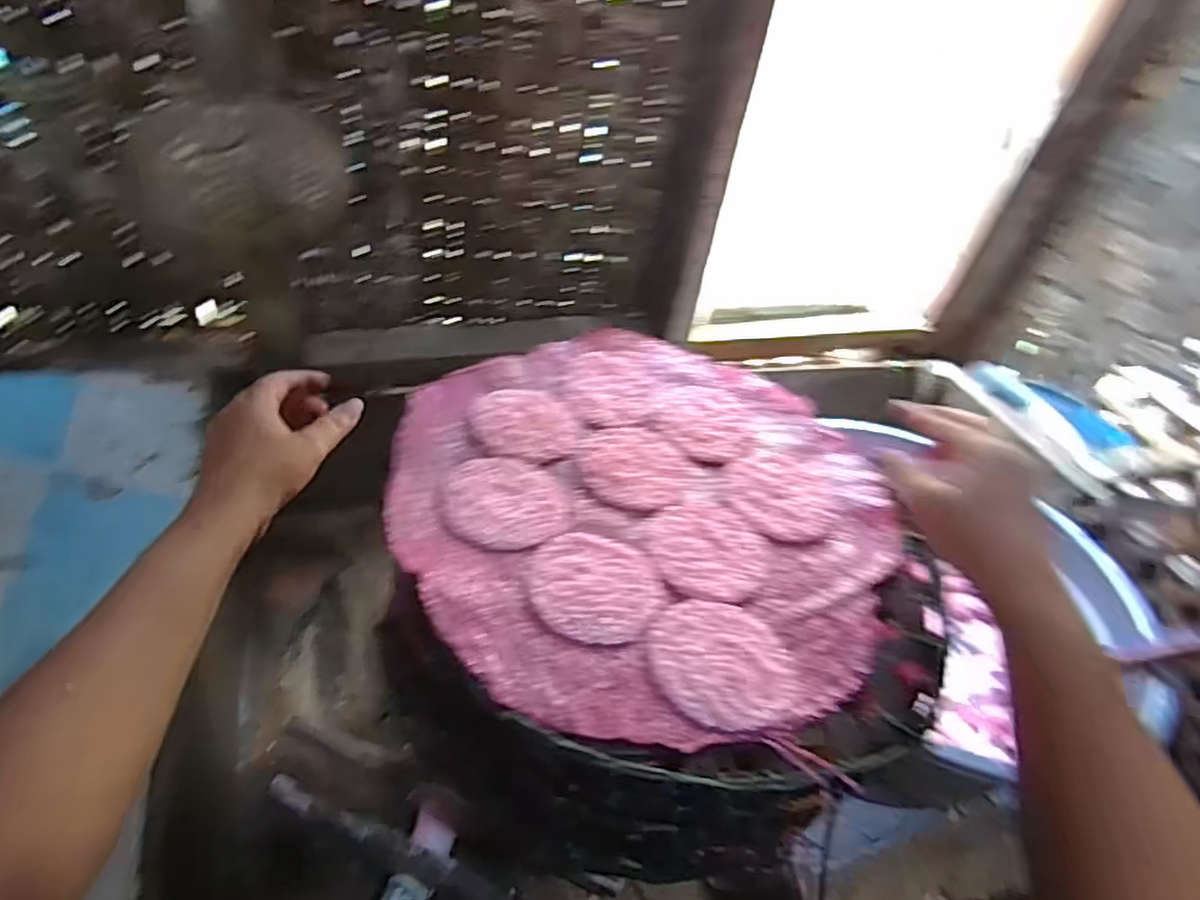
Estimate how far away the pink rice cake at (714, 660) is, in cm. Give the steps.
Endpoints: (648, 666), (796, 666)
Actual size ≈ 8.4 cm
Apparent size = 796 − 648 = 148 px
Focal length ≈ 680 px
Distance from the camera = focal length × actual size ÷ apparent size = 680 × 8.4 ÷ 148 = 38.6 cm
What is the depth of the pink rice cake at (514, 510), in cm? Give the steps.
Endpoints: (440, 509), (572, 509)
Actual size ≈ 8.8 cm
Apparent size = 572 − 440 = 132 px
Distance from the camera = focal length × actual size ÷ apparent size = 680 × 8.8 ÷ 132 = 45.3 cm
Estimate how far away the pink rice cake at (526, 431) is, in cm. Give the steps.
Endpoints: (469, 411), (581, 435)
Actual size ≈ 8.6 cm
Apparent size = √((581 − 469)² + (435 − 411)²) = 115 px
Distance from the camera = focal length × actual size ÷ apparent size = 680 × 8.6 ÷ 115 = 50.9 cm
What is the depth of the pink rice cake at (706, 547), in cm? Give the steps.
Endpoints: (643, 550), (771, 550)
Actual size ≈ 8.4 cm
Apparent size = 771 − 643 = 128 px
Distance from the camera = focal length × actual size ÷ apparent size = 680 × 8.4 ÷ 128 = 44.6 cm
